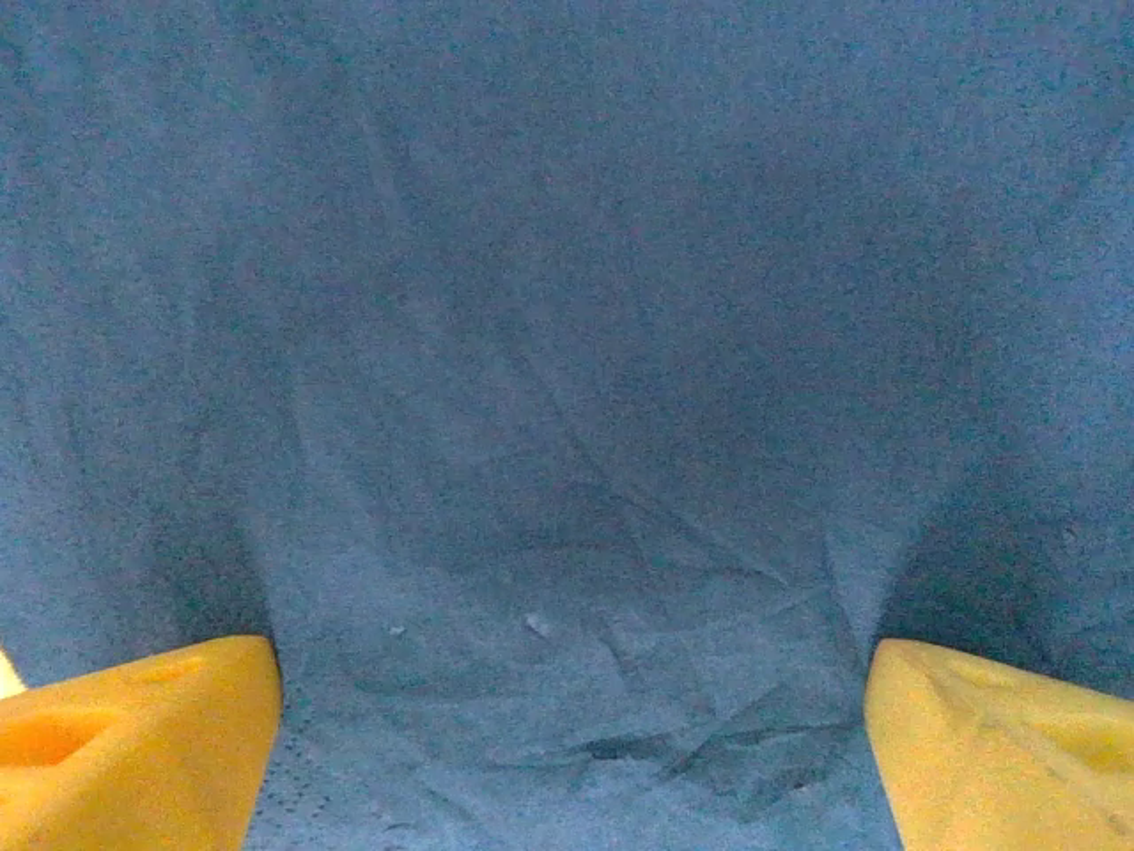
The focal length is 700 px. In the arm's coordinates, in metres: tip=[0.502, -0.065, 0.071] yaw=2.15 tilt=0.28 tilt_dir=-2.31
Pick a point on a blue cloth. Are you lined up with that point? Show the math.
Blue cloth: pixel (567, 392)
Where the gripper would land: (573, 674)
Error right in the picture: about 0.000 m
Error up in the picture: about 0.038 m
Picture right, in the arm's axes = (cos(yaw), sin(yaw)) = (cos(2.15), sin(2.15)) = (-0.547, 0.837)
Picture up, in the arm's axes = (-sin(yaw), cos(yaw)) = (-0.837, -0.547)
Move = error right * picture right + error up * picture up = 0.000 * (-0.547, 0.837) + 0.038 * (-0.837, -0.547) = (-0.032, -0.021) m
Target = tip + move = (0.502, -0.065) + (-0.032, -0.021) = (0.470, -0.086) m
Distance to move = sqrt((-0.032)^2 + (-0.021)^2) = 0.038 m
Lined up (within 0.02 m)? 0.038 >= 0.02, so no
